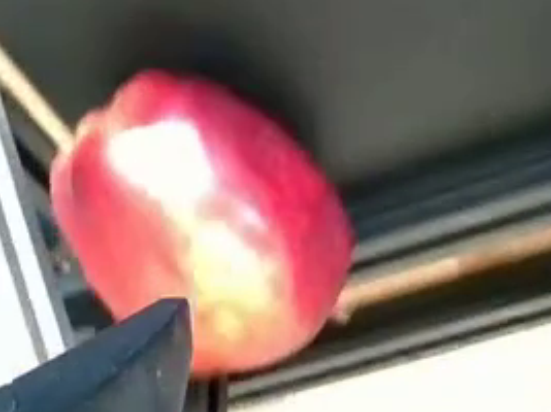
- Could you check which is nearer to the camera, the red-yellow apple at (205, 246) or the spot at pixel (533, 295)?
- The red-yellow apple at (205, 246).
- What's the camera depth reading for the spot at pixel (1, 281)?
- 0.167 m.
- Find the distance between the spot at pixel (275, 357) and the camera.
- 0.162 m.
- what is distance between the spot at pixel (275, 357) and the spot at pixel (504, 124)
- 0.094 m.
- Need depth of the spot at pixel (504, 124) from the camera.
- 0.191 m.
- The spot at pixel (54, 151) or the spot at pixel (248, 318): which one is farther away from the camera?
- The spot at pixel (54, 151).
- From this vantage point, how far off is the spot at pixel (46, 324)?
- 0.169 m.
